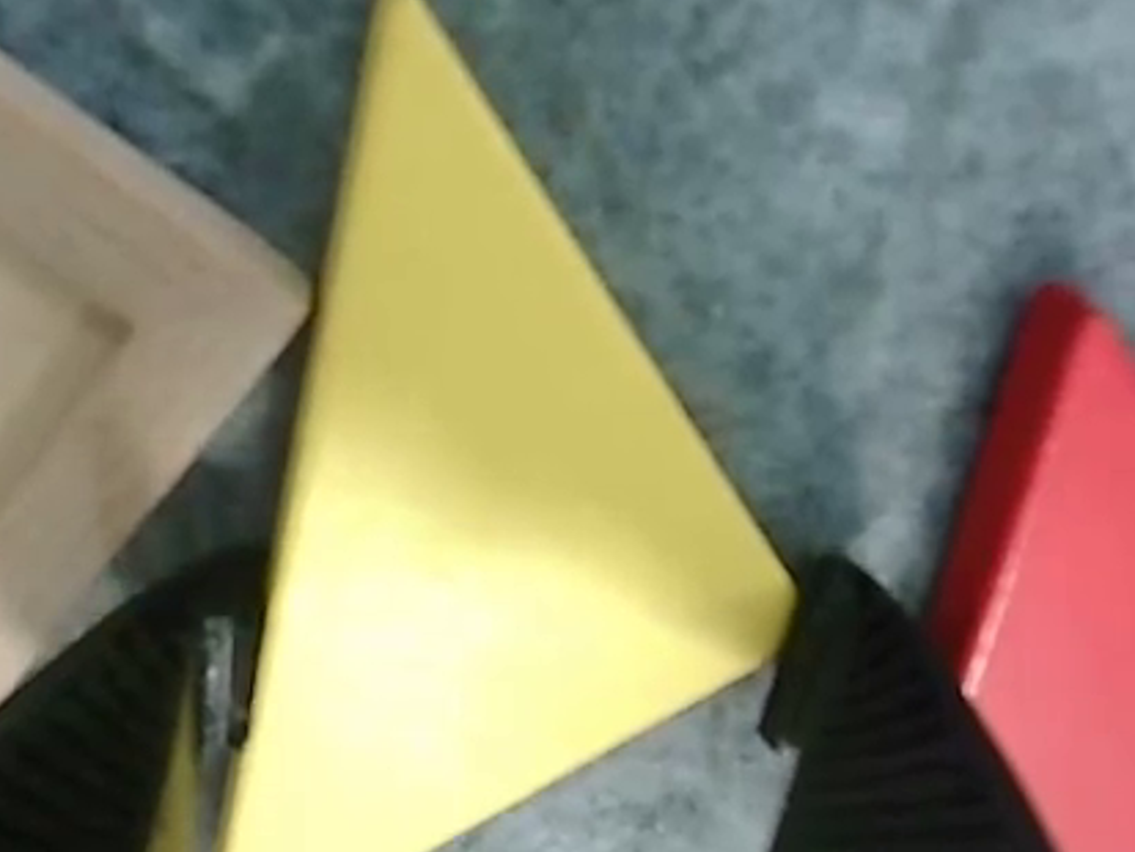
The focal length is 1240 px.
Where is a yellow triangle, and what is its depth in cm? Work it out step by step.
Location: (520, 564)
Edges: (292, 466), (774, 554)
Apparent size = √((774 − 292)² + (554 − 466)²) = 490 px
True size ≈ 4.2 cm
Depth = focal length × true size ÷ apparent size = 1240 × 4.2 ÷ 490 = 10.6 cm
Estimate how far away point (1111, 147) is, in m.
0.100
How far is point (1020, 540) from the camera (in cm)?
10.4
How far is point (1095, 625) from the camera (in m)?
0.108
